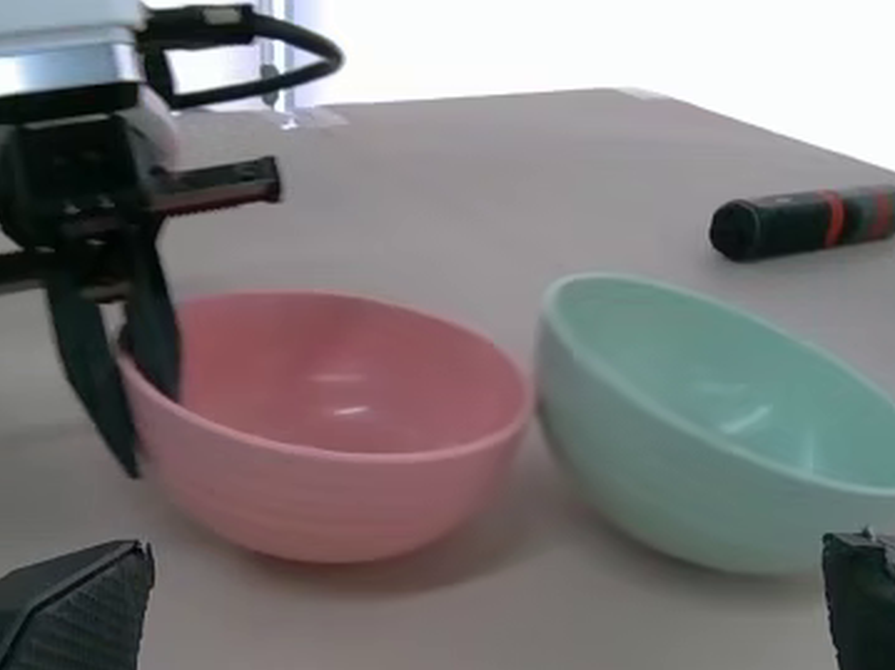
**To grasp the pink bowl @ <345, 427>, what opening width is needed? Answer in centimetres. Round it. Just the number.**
12

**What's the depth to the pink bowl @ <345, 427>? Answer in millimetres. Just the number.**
360

